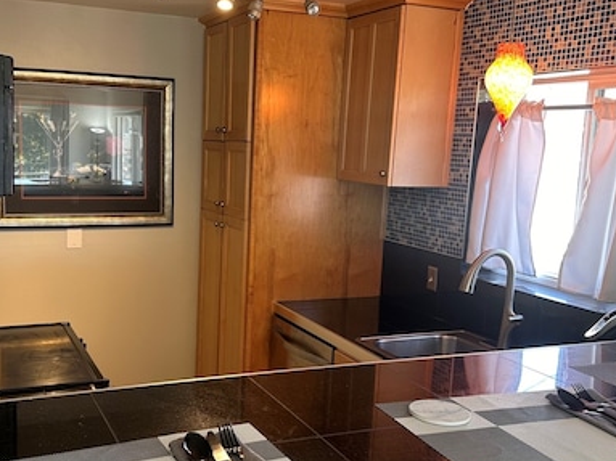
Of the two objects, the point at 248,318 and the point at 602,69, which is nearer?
the point at 602,69

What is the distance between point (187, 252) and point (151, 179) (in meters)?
0.48

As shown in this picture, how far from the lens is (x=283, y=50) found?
132 inches

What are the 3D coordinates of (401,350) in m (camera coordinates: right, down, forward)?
(0.39, 0.51, 2.98)

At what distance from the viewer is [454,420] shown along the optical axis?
1.48m

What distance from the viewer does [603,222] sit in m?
2.60

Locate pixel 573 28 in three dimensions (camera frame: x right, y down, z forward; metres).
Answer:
(0.99, -0.76, 2.73)

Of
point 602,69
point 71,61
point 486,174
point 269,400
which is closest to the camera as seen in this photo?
point 269,400

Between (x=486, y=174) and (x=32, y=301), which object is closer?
(x=486, y=174)

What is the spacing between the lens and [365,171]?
335 cm

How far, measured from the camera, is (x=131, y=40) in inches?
151

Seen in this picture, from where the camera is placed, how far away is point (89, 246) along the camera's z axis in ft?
12.6

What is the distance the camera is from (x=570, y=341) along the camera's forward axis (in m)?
2.67

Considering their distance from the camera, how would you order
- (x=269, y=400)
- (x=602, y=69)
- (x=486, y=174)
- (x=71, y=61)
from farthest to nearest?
(x=71, y=61)
(x=486, y=174)
(x=602, y=69)
(x=269, y=400)

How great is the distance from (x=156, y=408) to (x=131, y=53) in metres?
2.81

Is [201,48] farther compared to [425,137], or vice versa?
[201,48]

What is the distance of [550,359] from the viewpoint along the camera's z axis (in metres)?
2.01

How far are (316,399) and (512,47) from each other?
56.9 inches

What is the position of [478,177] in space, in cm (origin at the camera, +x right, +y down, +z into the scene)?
(74, -23, 316)

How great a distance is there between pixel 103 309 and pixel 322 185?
57.1 inches

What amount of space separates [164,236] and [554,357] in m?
2.53

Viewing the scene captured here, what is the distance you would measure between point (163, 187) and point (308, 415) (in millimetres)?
2710

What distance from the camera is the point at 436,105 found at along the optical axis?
3239 mm
